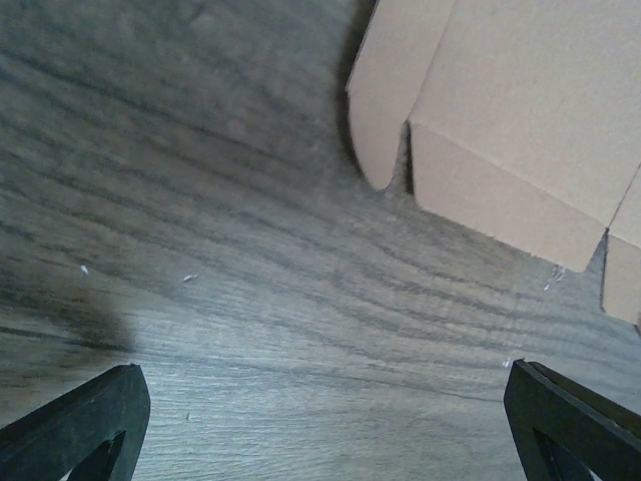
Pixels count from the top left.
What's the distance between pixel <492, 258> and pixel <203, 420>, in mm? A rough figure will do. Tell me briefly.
The Euclidean distance from pixel <492, 258> to pixel <203, 420> measures 140 millimetres.

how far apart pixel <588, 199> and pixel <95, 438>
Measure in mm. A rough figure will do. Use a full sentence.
The direct distance between pixel <588, 199> and pixel <95, 438> works out to 227 millimetres.

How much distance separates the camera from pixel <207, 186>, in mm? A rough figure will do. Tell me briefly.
The distance between the lens and pixel <207, 186> is 108 millimetres.

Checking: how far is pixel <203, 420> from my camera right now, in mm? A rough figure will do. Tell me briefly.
The camera's distance to pixel <203, 420> comes out to 123 millimetres.

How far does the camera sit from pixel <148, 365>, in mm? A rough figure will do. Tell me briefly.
By my estimate, pixel <148, 365> is 110 millimetres from the camera.

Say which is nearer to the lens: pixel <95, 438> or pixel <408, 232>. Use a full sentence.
In the depth comparison of pixel <95, 438> and pixel <408, 232>, the closer one is pixel <95, 438>.

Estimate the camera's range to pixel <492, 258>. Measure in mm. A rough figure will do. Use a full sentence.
From where the picture was taken, pixel <492, 258> is about 182 millimetres away.

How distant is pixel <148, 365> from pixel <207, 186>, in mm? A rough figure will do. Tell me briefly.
As the crow flies, pixel <207, 186> to pixel <148, 365> is 53 millimetres.

